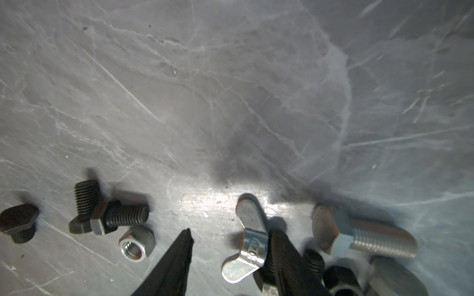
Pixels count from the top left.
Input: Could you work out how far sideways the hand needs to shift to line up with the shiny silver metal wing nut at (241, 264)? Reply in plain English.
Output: Estimate: 0.007 m to the right.
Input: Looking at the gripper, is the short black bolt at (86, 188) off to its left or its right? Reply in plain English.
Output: My answer: left.
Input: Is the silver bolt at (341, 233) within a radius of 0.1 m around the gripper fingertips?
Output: Yes.
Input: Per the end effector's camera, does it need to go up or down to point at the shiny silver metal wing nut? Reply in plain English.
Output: Looks like down.
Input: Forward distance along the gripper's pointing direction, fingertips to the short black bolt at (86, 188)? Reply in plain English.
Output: 0.037 m forward.
